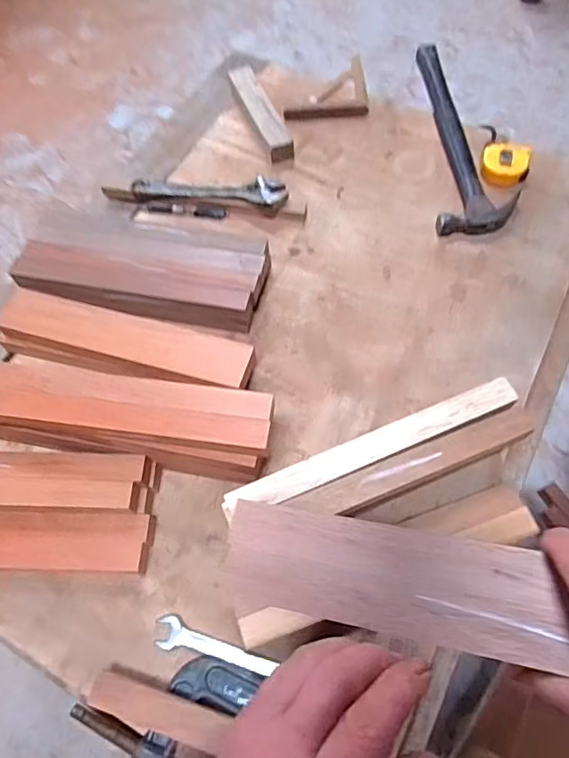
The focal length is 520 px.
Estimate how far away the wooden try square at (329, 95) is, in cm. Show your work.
Opposite edges: (283, 111), (368, 111)
Actual size across the view ~ 15.1 cm
Size in pixels = 368 - 283 = 85 px
Depth = focal length * actual size / size in pixels = 520 * 15.1 / 85 = 92.4 cm
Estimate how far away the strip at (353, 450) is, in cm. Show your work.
Opposite edges: (223, 511), (513, 387)
Actual size across the view ~ 33.1 cm
Size in pixels = sqrt((513 - 223)**2 + (511 - 387)**2) = 315 px
Depth = focal length * actual size / size in pixels = 520 * 33.1 / 315 = 54.6 cm
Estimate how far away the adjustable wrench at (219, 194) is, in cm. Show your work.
Opposite edges: (131, 185), (289, 193)
Actual size across the view ~ 24.3 cm
Size in pixels = sqrt((289 - 131)**2 + (193 - 185)**2) = 158 px
Depth = focal length * actual size / size in pixels = 520 * 24.3 / 158 = 80.0 cm
